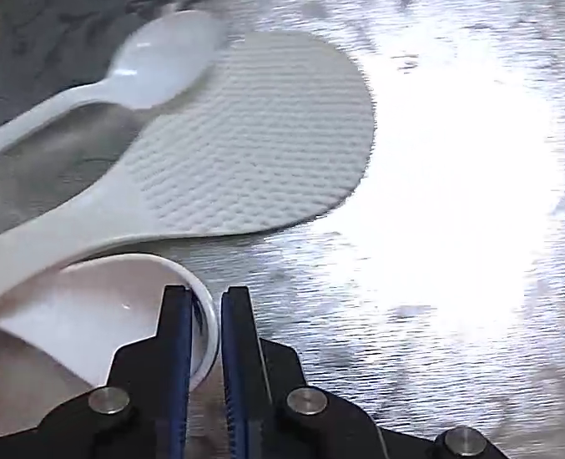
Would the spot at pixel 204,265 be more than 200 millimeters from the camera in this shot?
No
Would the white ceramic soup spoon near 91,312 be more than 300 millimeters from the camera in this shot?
No
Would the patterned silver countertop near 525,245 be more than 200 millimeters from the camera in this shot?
No
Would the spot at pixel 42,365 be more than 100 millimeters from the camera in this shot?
Yes
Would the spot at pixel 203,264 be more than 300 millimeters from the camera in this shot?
No
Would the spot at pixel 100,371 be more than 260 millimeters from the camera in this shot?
No
